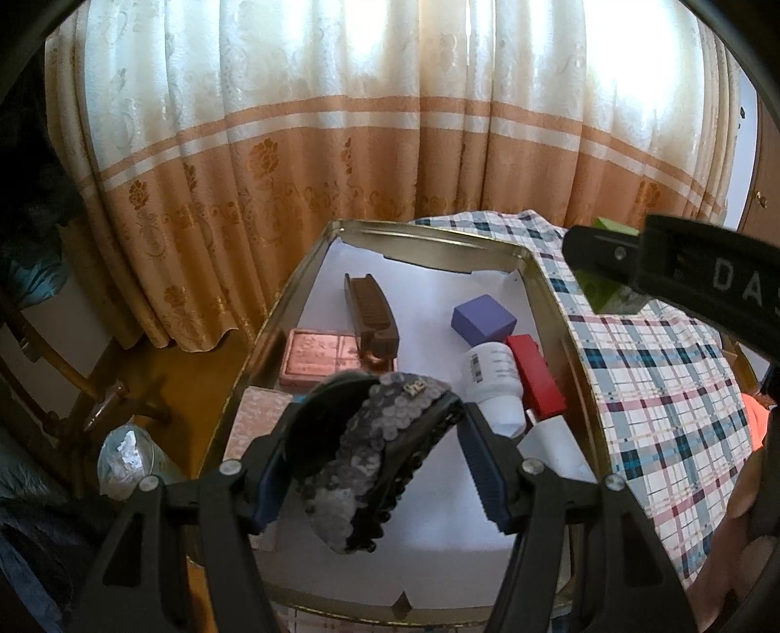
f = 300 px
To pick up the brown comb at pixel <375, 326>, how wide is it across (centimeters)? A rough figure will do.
3 cm
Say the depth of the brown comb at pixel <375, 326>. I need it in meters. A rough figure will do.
0.18 m
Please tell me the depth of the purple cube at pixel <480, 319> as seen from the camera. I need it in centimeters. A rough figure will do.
22 cm
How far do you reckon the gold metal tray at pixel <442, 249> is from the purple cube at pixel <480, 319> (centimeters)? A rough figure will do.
10 cm
